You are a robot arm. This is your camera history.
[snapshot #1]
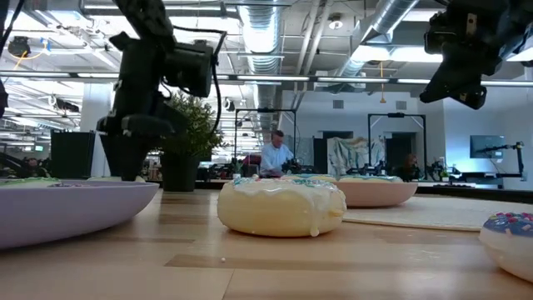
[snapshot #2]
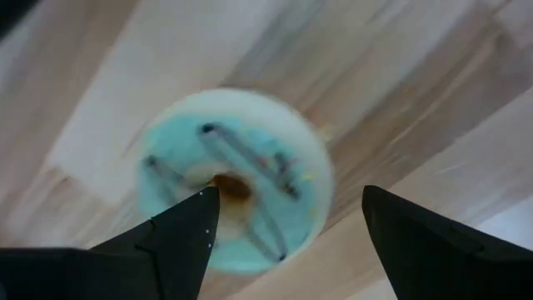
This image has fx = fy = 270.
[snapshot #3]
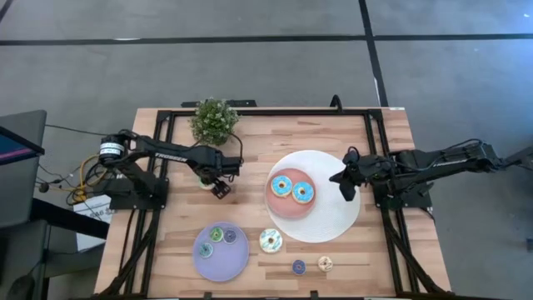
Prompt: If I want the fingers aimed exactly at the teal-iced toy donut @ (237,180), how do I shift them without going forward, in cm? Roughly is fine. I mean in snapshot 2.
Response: Move the gripper 2 cm to the left and 1 cm up.

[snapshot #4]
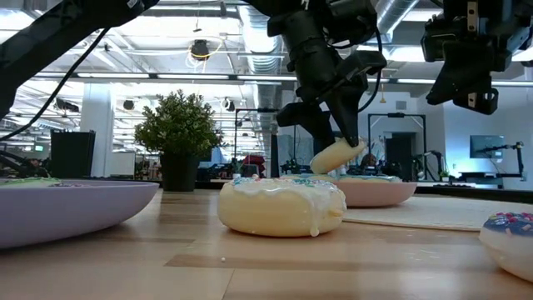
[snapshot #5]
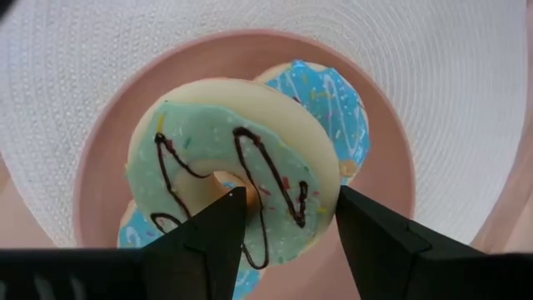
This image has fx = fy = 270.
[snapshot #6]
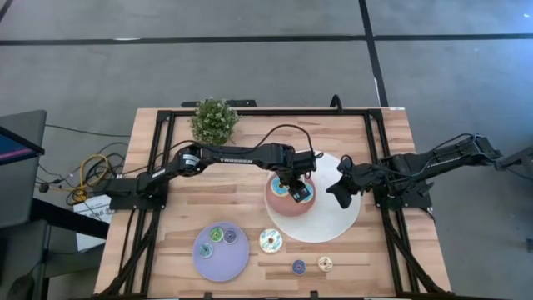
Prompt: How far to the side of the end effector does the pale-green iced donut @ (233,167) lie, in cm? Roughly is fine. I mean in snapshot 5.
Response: Probably 2 cm to the left.

